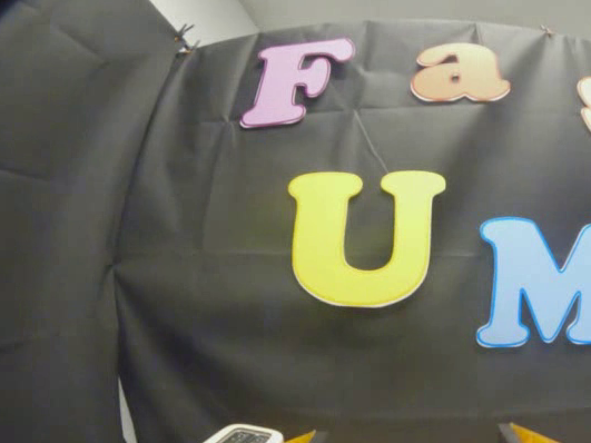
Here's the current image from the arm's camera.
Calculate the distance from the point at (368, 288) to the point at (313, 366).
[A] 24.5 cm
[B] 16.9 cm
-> [A] 24.5 cm
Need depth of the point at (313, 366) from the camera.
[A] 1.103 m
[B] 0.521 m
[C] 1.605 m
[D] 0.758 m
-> [D] 0.758 m
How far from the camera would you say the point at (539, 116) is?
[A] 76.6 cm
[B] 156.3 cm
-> [A] 76.6 cm
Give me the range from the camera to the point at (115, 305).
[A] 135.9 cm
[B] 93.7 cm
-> [B] 93.7 cm
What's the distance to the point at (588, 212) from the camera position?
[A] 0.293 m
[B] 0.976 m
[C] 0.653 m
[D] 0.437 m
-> [C] 0.653 m
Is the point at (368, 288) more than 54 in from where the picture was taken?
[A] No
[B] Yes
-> [A] No
